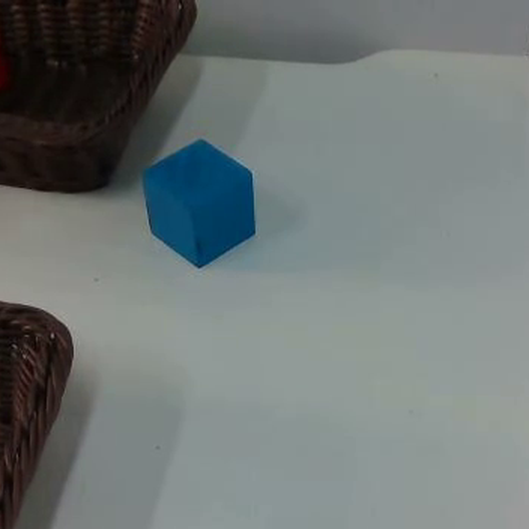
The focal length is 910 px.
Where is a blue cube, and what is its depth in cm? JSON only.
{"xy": [199, 202], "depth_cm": 53.8}
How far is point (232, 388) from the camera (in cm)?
50.7
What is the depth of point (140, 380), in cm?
51.2
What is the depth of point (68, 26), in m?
0.690
